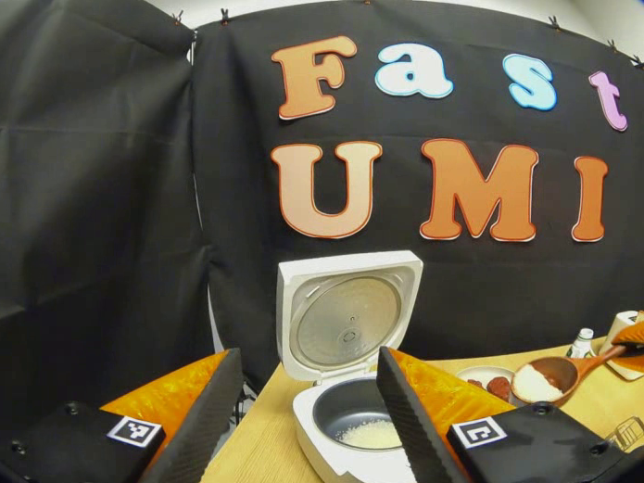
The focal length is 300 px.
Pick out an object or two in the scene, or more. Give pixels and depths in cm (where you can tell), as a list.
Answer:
- grey pot (364, 428): 42.7 cm
- wooden spoon (545, 378)
- white rice cooker (355, 476)

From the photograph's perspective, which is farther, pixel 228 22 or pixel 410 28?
pixel 228 22

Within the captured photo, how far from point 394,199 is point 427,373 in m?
0.747

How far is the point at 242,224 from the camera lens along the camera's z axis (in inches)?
36.93

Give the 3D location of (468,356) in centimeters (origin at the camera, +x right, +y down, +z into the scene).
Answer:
(47.8, 42.6, 81.5)

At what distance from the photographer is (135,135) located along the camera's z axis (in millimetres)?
652

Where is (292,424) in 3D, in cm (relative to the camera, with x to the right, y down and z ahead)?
(-5.8, 44.2, 51.7)

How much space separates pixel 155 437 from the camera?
59 mm

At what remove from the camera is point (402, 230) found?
0.826 metres

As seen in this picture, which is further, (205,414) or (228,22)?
(228,22)

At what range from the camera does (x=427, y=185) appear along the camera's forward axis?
78.9cm

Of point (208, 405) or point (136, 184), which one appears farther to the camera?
point (136, 184)

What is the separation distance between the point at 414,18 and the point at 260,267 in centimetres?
113.7

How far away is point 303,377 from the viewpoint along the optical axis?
1.404 feet

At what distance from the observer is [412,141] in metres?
0.781

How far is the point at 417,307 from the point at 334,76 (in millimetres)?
847

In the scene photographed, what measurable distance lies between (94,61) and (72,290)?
0.662 m

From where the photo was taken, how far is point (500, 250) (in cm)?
75.9
